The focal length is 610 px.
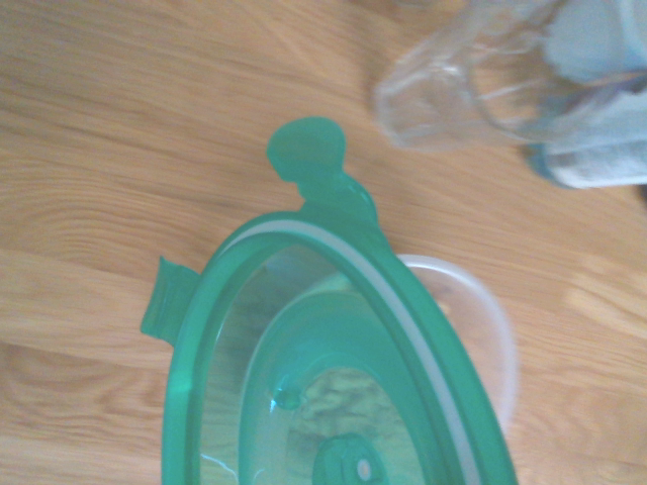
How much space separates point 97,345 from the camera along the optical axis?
14.66 inches

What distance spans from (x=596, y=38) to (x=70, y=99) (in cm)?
28.3

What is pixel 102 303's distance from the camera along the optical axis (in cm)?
37.2

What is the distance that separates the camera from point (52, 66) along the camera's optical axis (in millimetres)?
359

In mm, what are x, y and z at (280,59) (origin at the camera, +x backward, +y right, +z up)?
(-396, -29, 115)

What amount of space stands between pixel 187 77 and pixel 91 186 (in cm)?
8.8

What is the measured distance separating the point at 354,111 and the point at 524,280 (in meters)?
0.175

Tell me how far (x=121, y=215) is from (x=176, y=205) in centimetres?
3.3

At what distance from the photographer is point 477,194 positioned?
0.431m

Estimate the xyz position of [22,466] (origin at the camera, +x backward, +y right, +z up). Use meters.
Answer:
(-0.361, -0.176, -0.134)

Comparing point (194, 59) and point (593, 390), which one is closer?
point (194, 59)

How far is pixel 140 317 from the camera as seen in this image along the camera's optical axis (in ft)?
1.247

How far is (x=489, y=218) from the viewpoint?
435mm

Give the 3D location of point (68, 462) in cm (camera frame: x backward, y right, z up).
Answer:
(-36.9, -15.3, -13.4)

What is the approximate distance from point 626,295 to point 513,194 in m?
0.128

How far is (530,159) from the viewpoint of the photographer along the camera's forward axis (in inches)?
17.27

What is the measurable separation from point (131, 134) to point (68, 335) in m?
0.126

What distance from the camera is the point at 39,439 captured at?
363 millimetres

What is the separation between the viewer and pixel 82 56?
363mm

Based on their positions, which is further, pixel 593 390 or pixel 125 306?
pixel 593 390
